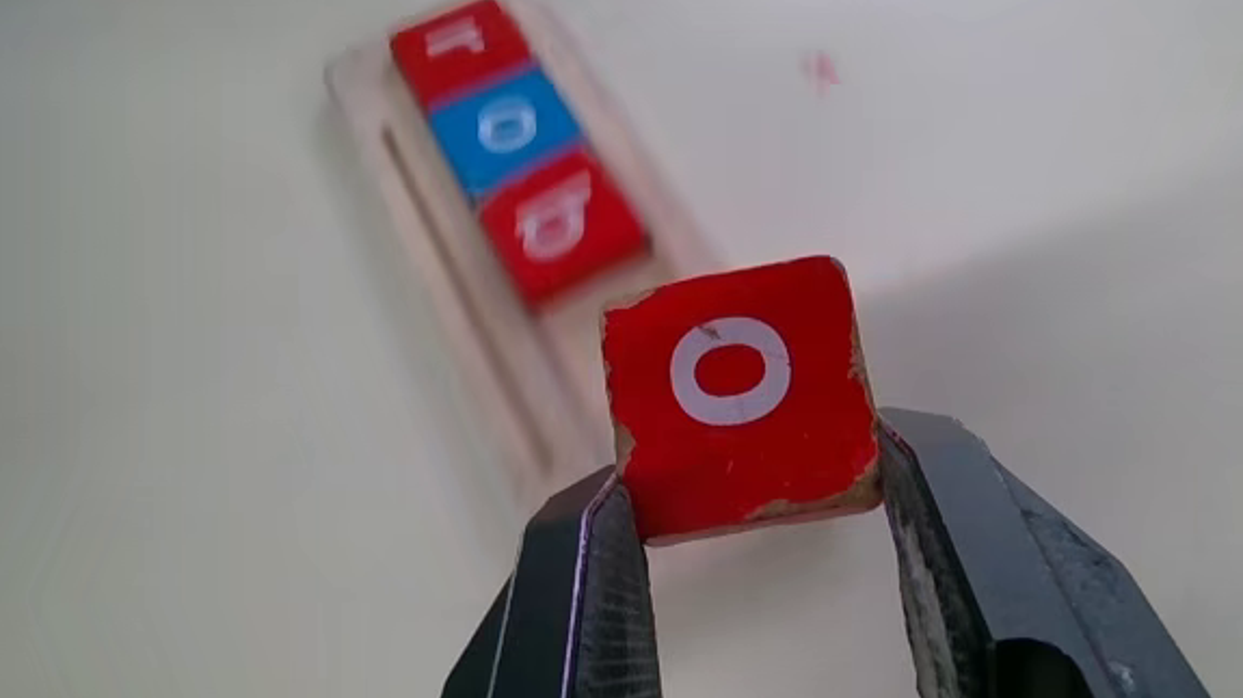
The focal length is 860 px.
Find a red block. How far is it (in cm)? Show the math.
Pixel: (742, 409)
Edge pixels: (615, 423), (866, 377)
Span in the image = √((866 - 615)² + (423 - 377)²) = 255 px
Real span ≈ 3.0 cm
Depth = focal length × real span / span in the image = 860 × 3.0 / 255 = 10.1 cm
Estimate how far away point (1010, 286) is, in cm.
18.5
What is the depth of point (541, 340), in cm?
17.7
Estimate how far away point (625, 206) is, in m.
0.189
